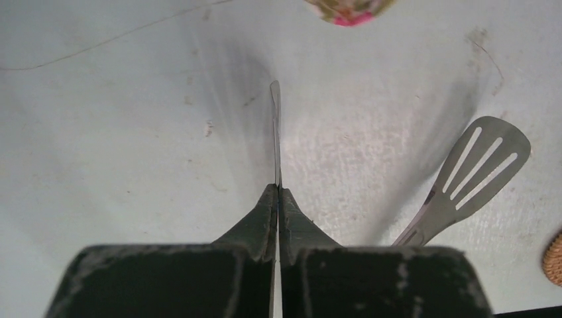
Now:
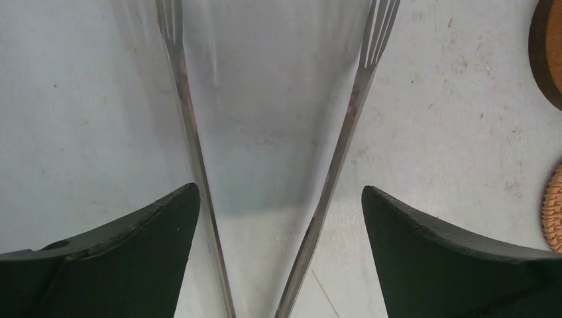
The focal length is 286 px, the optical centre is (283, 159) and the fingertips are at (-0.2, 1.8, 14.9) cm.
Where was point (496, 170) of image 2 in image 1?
[513, 226]
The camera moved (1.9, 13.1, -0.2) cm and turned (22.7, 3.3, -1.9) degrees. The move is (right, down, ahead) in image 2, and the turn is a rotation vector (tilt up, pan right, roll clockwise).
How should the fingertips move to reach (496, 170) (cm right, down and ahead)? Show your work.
Match in image 1: (513, 226)
Lens distortion: small
Corrected for the turn = (513, 226) rotated by (-22.7, -3.3, 1.9) degrees = (525, 368)
Parallax in y = 368 − 170 = 198 px
Pixels from centre = 368 − 159 = 209 px
Depth = (focal length × move down − pixels from centre × move ahead) ÷ parallax = (286 × 13.1 − 209 × (-0.2)) ÷ 198 = (3746.6 − (-41.8)) ÷ 198 = 3788.4 ÷ 198 = 19.1 cm
Right of the camera ≈ 14.4 cm
Down from the camera ≈ 0.7 cm
From the fingertips = (right, down, depth) − fingertips = (14.4, 0.7, 19.1) − (-0.2, 1.8, 14.9) = (14.6, -1.1, 4.2) cm
Between the fingers? no
